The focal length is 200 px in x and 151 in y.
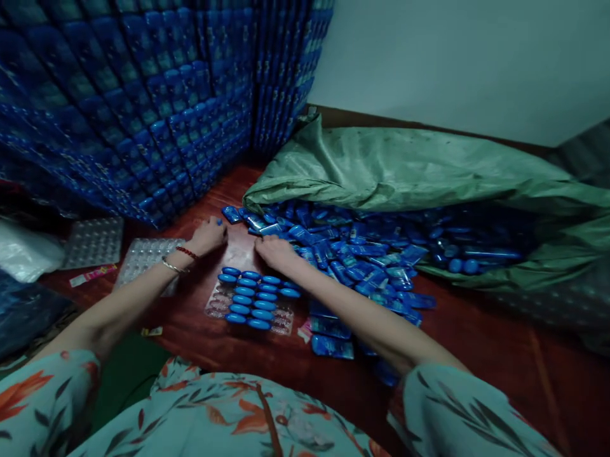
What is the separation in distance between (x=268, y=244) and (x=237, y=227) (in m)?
0.147

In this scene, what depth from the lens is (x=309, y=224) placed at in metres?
0.520

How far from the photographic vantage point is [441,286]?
1.941 feet

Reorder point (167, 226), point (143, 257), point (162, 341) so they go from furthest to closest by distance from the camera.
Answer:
point (167, 226) → point (143, 257) → point (162, 341)

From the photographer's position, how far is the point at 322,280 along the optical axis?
0.357 metres

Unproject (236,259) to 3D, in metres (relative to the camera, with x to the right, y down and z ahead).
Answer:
(-0.162, 0.099, 0.456)

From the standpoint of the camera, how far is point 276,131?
2.037ft

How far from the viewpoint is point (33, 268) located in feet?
0.862

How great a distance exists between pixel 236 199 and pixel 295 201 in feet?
0.566

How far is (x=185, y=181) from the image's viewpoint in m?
0.415

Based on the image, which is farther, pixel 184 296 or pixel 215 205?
pixel 215 205

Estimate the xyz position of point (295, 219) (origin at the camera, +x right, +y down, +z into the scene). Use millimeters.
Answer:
(-26, -31, 514)

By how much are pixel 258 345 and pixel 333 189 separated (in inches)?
16.27

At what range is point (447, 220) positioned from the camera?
1.826 feet

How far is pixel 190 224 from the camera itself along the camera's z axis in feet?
1.552

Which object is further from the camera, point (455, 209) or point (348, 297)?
point (455, 209)

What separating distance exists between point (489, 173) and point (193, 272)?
67.6 cm

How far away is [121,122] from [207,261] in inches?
14.71

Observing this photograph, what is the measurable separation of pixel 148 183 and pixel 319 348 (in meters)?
0.510

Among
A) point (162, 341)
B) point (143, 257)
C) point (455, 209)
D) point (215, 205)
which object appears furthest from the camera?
point (455, 209)

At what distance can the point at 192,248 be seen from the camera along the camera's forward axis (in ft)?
1.116

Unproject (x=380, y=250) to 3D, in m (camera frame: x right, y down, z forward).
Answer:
(0.156, 0.065, 0.519)
